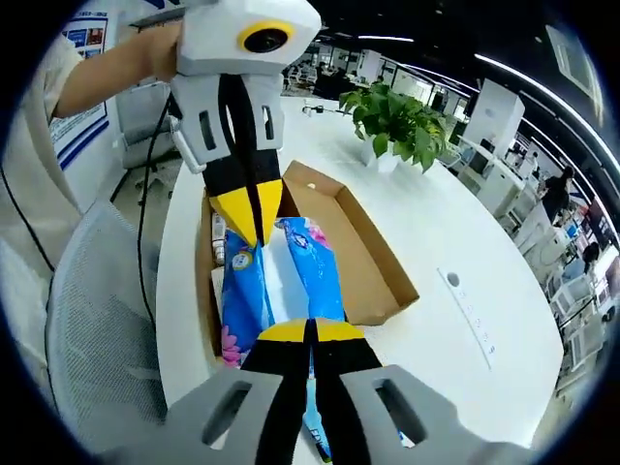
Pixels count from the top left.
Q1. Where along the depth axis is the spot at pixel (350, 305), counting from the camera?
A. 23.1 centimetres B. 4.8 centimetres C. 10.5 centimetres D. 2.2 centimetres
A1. A

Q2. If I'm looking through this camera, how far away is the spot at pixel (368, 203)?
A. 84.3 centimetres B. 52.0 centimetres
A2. B

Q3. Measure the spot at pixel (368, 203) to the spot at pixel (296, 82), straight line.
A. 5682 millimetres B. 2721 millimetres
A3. A

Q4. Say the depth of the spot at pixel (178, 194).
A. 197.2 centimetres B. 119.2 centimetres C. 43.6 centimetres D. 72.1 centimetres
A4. C

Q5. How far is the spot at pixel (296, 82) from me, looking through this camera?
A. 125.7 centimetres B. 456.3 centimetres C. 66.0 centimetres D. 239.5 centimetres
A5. B

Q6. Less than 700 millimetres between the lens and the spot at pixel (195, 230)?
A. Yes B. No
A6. A

